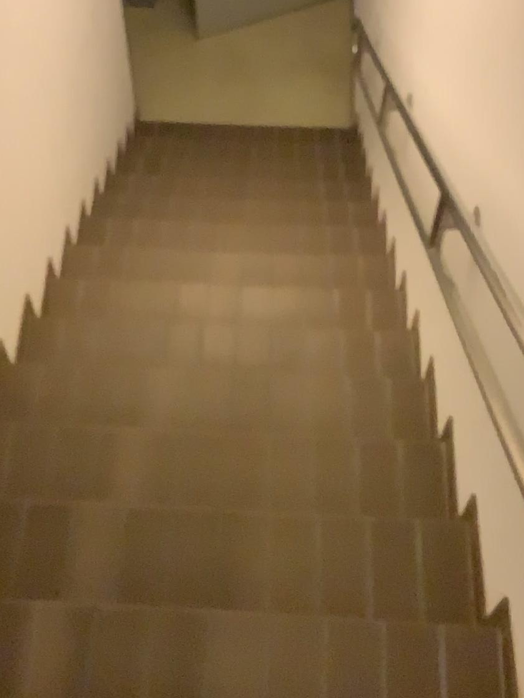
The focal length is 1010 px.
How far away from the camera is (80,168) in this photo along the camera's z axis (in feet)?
13.1

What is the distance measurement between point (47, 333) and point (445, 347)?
1210 millimetres

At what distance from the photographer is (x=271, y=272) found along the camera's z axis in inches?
141

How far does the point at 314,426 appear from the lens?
103 inches

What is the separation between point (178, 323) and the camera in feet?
10.4

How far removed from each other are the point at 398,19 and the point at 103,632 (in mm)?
2621

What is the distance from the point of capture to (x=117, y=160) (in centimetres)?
479

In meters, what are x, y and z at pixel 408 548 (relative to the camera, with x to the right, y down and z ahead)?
(0.31, 0.43, 2.16)

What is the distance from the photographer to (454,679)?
1.81 meters

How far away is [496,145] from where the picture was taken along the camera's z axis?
6.86 feet

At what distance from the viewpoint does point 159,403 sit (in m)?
2.70

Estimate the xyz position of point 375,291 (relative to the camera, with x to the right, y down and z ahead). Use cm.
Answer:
(39, -20, 345)

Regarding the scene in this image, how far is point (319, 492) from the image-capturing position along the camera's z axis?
236cm

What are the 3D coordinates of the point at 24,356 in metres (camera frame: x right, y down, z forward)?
(-0.69, 0.02, 2.91)
